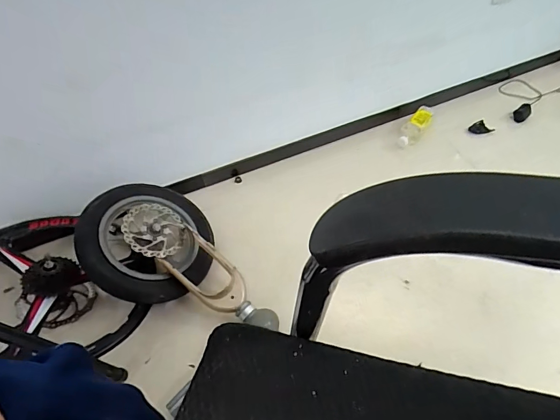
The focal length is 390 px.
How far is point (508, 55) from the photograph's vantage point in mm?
1236

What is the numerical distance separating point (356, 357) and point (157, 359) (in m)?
0.60

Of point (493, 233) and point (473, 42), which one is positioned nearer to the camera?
point (493, 233)

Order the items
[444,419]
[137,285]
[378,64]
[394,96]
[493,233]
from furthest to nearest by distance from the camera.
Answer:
[394,96] > [378,64] > [137,285] > [444,419] > [493,233]

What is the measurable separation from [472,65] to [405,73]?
24.6 centimetres

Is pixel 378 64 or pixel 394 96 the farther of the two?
pixel 394 96

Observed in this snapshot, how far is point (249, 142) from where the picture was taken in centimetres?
109.4

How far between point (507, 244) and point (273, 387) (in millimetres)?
225

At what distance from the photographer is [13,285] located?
0.94 meters

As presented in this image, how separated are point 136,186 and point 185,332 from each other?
0.36 m

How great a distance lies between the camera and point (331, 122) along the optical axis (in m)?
1.15

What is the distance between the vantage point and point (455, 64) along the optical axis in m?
1.15

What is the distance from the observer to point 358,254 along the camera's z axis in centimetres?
21.3

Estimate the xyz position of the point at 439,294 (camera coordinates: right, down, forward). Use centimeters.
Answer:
(37.3, 19.8, 88.5)

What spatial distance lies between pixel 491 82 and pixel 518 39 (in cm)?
14.5

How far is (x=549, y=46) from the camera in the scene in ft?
4.22

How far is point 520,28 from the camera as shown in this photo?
1178 millimetres

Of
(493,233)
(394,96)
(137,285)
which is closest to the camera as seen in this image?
(493,233)

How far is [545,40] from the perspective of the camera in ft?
4.15

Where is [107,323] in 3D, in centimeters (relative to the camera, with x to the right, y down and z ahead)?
(-38.6, 25.6, 89.7)

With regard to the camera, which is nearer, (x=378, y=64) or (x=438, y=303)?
(x=438, y=303)

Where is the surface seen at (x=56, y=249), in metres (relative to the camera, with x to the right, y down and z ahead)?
(-0.546, 0.096, 0.982)

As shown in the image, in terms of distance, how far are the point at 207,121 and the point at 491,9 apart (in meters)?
0.86
